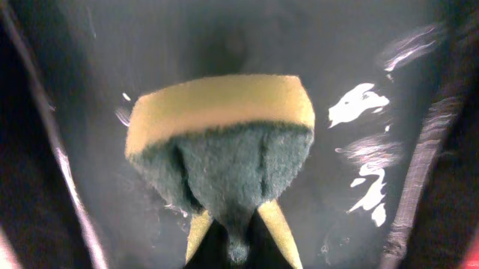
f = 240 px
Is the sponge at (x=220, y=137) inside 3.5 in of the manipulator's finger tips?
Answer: Yes.
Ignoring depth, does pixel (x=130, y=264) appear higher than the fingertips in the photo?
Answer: No.
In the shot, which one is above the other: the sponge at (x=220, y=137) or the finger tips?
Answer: The sponge at (x=220, y=137).
